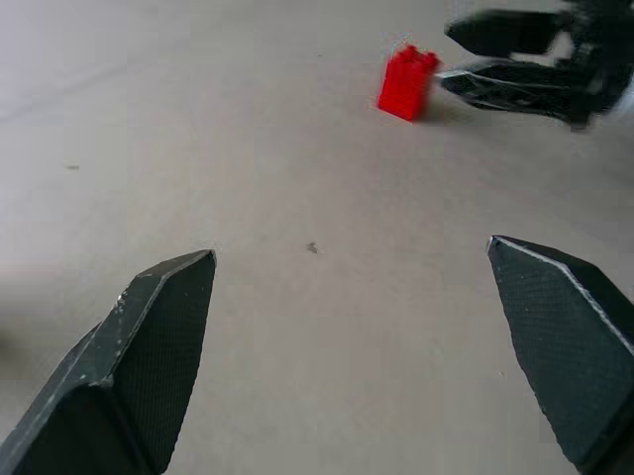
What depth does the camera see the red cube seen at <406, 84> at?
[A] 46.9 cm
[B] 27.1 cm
B
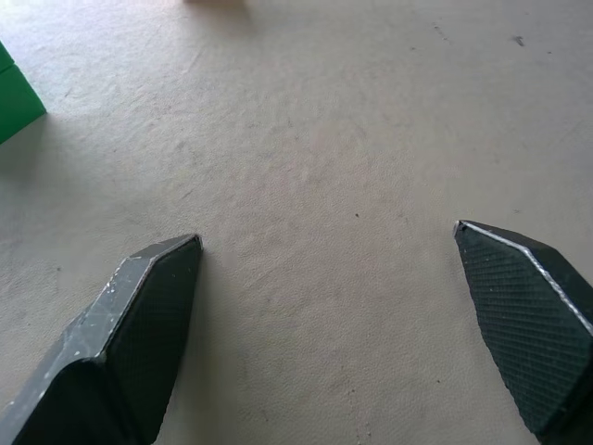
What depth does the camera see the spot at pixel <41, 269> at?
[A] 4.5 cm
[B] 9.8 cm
B
